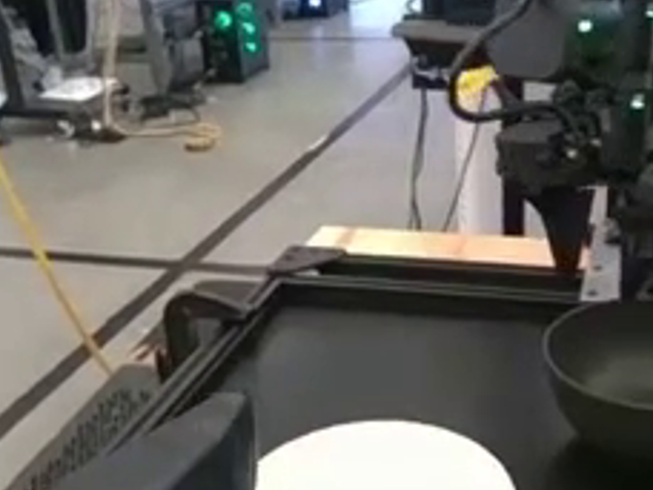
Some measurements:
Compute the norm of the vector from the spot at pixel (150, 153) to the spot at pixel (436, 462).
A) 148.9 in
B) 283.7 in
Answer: A)
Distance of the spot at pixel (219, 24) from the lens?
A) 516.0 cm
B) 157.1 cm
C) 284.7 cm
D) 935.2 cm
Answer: A)
